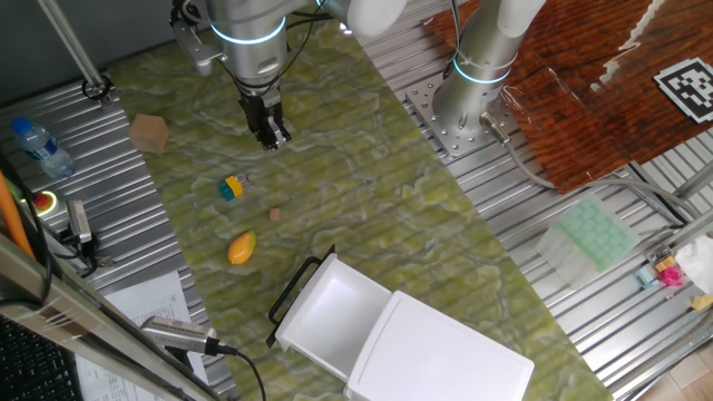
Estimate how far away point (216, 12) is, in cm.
64.1
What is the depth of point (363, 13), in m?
0.619
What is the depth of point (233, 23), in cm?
64.7
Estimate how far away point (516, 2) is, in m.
0.879
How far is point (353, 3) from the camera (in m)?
0.616
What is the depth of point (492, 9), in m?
0.924
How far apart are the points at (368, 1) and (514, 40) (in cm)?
48.2
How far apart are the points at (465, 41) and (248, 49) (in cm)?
51.4
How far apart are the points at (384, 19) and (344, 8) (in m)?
0.055
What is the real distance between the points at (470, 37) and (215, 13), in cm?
55.1
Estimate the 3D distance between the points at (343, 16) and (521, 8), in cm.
41.5
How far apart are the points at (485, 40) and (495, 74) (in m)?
0.096
